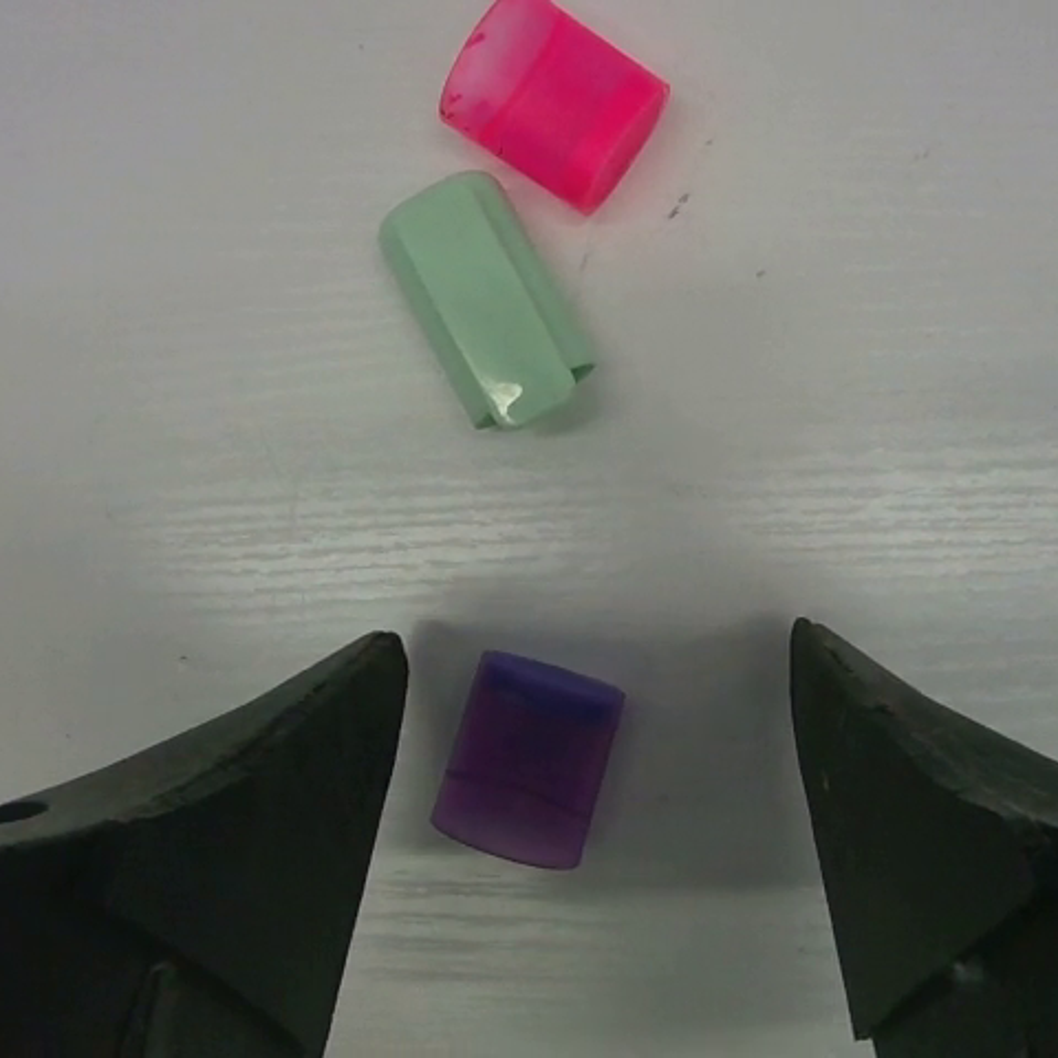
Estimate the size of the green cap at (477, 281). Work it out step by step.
Real size ≈ 4.1 cm
Endpoints: (428, 190), (548, 413)
Size in the image = sqrt((548 - 428)^2 + (413 - 190)^2) = 253 px
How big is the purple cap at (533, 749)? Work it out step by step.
Real size ≈ 3.3 cm
Endpoints: (500, 856), (558, 669)
Size in the image = sqrt((558 - 500)^2 + (856 - 669)^2) = 196 px
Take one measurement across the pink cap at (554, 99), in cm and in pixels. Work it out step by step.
Real size ≈ 3.2 cm
Endpoints: (469, 42), (635, 153)
Size in the image = sqrt((635 - 469)^2 + (153 - 42)^2) = 200 px
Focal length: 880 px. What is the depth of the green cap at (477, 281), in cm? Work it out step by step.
Depth = focal length * real size / size in the image = 880 * 4.1 / 253 = 14.3 cm
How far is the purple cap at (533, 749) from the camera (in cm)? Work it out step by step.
Depth = focal length * real size / size in the image = 880 * 3.3 / 196 = 14.8 cm
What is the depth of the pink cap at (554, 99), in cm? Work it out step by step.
Depth = focal length * real size / size in the image = 880 * 3.2 / 200 = 14.1 cm
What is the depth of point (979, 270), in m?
0.15
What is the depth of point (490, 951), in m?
0.16
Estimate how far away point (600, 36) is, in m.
0.15
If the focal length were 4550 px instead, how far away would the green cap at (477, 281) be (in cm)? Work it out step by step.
Depth = focal length * real size / size in the image = 4550 * 4.1 / 253 = 73.7 cm
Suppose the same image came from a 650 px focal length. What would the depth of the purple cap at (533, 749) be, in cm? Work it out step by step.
Depth = focal length * real size / size in the image = 650 * 3.3 / 196 = 10.9 cm
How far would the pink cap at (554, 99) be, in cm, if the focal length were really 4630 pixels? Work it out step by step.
Depth = focal length * real size / size in the image = 4630 * 3.2 / 200 = 74.1 cm
